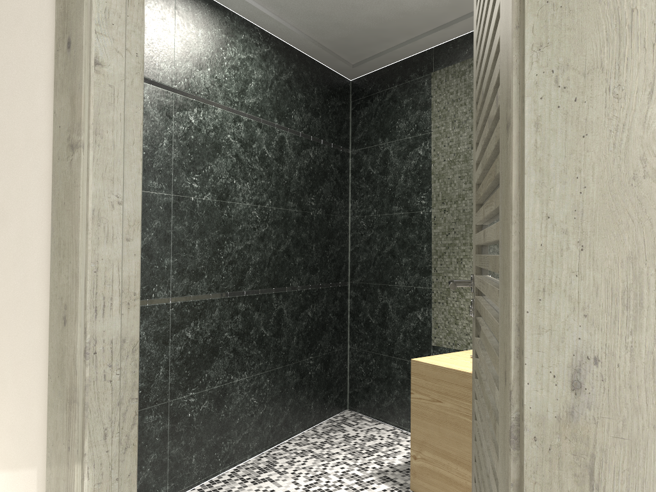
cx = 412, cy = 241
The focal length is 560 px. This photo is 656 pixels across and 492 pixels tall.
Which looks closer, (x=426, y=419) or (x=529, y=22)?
(x=529, y=22)

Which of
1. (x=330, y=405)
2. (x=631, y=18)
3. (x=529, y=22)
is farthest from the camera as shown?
(x=330, y=405)

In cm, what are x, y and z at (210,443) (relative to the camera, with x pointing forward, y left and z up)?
(325, 117, -117)

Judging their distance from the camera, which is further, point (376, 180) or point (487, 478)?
point (376, 180)

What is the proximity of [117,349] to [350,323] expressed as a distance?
333cm

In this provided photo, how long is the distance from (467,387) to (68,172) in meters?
2.01

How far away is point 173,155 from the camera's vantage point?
300cm

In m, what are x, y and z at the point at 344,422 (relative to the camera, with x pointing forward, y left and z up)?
(4.36, 0.53, -1.41)

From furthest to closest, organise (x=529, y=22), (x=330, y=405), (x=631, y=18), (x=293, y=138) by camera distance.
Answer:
(x=330, y=405) → (x=293, y=138) → (x=529, y=22) → (x=631, y=18)

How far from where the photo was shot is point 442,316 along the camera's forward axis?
153 inches

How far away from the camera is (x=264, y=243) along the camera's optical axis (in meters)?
3.72

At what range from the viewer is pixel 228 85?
3.39m

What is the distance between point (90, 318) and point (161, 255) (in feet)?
5.37

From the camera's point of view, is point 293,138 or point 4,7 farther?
point 293,138

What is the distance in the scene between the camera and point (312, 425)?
4.23 metres

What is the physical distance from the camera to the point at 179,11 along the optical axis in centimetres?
304

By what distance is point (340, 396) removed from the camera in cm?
462

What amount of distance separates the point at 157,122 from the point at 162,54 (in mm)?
363

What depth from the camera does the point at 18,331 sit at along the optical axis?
5.19 ft

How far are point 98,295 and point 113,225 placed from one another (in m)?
0.18

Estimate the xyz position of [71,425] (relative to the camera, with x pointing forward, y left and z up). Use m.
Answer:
(1.39, 0.84, -0.45)

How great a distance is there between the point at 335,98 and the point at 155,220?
82.3 inches

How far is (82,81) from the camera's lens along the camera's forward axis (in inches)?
54.9
